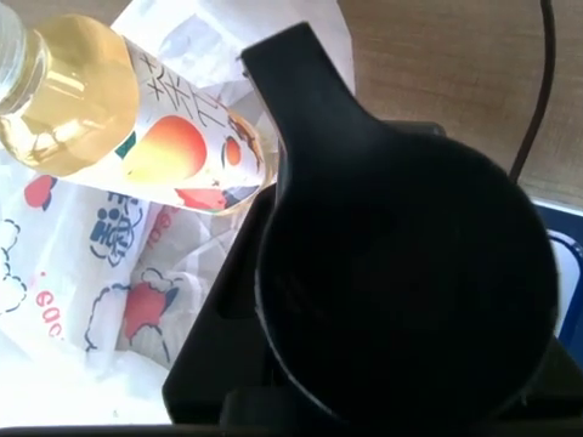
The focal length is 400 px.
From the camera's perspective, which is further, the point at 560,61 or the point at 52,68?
the point at 560,61

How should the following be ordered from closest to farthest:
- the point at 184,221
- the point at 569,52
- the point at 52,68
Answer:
the point at 52,68 < the point at 569,52 < the point at 184,221

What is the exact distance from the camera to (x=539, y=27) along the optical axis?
21.2 centimetres

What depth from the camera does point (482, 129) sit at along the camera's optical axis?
217 mm

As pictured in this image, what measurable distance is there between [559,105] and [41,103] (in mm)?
242

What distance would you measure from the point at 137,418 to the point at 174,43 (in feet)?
0.828

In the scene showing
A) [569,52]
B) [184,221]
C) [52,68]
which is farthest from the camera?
[184,221]

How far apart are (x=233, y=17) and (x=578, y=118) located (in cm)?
19.1

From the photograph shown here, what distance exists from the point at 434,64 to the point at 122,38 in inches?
6.85

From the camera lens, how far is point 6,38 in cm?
12.9

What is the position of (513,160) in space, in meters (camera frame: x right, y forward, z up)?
(0.121, 0.208, 0.032)

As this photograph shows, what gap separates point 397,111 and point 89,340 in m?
0.271

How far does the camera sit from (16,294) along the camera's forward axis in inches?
10.96

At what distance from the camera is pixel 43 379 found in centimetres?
24.6

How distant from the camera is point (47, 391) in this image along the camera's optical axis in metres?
0.246

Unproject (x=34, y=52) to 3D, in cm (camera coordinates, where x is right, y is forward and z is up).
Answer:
(-8.7, 13.6, 5.6)

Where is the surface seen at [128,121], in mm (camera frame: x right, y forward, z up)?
(-64, 158, 38)

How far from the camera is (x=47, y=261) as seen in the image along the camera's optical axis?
0.977 feet

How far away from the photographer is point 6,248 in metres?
0.285

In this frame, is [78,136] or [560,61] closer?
[78,136]

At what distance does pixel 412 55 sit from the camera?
0.242m

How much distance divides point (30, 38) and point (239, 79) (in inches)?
5.74

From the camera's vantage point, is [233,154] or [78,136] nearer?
[78,136]
